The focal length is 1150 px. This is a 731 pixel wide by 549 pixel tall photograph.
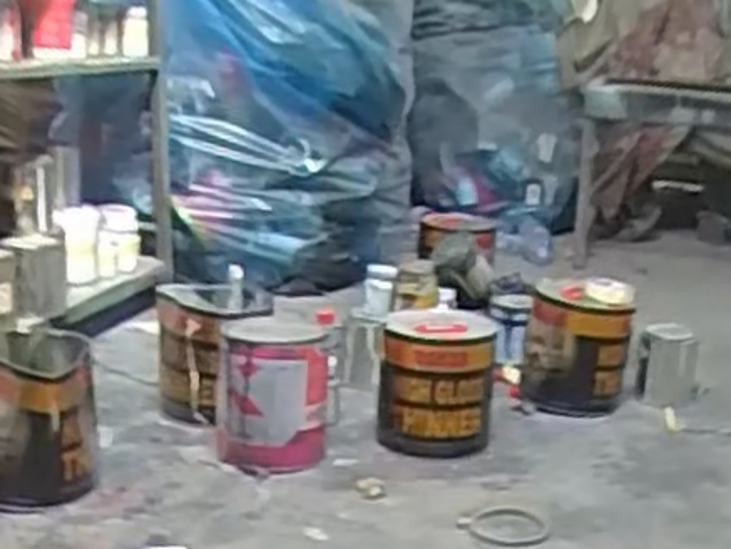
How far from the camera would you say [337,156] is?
2.658m

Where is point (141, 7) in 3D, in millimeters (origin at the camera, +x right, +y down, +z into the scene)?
(-472, -561, 2555)

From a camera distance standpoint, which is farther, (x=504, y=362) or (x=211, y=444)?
(x=504, y=362)

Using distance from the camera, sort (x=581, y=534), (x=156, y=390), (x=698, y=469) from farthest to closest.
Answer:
(x=156, y=390), (x=698, y=469), (x=581, y=534)

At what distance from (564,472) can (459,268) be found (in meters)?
0.744

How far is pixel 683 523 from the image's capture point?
1594 mm

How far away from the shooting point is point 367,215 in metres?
2.658

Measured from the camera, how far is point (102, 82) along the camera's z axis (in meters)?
2.557

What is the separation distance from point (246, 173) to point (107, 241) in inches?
13.31

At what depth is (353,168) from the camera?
264.7cm

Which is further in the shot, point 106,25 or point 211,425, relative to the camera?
point 106,25

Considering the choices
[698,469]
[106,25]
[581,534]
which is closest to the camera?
[581,534]

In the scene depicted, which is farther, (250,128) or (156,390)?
(250,128)

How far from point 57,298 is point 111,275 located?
1.360 feet

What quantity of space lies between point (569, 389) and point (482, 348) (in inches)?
13.01

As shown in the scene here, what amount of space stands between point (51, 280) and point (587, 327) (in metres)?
0.975

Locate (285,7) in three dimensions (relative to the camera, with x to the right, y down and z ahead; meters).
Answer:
(-0.174, -0.589, 2.658)

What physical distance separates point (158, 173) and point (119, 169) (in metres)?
0.109

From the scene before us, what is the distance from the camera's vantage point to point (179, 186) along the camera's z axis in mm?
2623

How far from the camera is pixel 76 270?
97.72 inches

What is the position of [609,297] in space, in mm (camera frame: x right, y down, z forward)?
(413, 40, 1925)

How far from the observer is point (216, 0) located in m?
2.689

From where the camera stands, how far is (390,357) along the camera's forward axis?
1.747 metres
